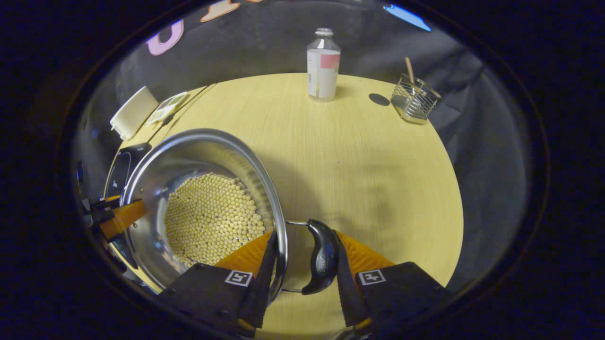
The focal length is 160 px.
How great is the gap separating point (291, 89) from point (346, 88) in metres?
0.147

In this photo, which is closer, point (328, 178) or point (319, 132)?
point (328, 178)

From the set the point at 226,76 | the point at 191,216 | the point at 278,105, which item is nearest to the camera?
the point at 191,216

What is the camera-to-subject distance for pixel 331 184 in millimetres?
214

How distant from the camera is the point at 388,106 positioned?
30.2 centimetres

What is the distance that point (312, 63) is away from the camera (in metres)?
0.217

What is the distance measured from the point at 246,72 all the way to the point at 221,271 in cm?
55.6

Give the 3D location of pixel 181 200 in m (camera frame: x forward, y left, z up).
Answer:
(0.188, 0.203, -0.051)

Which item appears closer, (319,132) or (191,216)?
(191,216)

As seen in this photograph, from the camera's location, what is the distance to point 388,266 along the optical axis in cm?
7.3

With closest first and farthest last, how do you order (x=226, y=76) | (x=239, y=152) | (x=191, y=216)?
(x=239, y=152) → (x=191, y=216) → (x=226, y=76)

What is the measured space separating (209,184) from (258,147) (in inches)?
4.24

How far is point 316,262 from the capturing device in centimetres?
10.0

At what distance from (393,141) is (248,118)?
0.974ft

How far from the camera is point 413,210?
0.190 meters

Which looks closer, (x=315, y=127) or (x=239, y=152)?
(x=239, y=152)

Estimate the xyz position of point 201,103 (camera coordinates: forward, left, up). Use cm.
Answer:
(32.3, 30.0, 23.4)

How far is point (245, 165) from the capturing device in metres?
0.156

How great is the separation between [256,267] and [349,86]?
18.15 inches

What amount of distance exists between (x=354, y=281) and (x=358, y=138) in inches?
9.80

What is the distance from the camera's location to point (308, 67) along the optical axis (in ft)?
0.766

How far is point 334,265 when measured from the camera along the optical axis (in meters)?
0.096

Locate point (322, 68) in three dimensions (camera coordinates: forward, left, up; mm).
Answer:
(221, -36, 229)
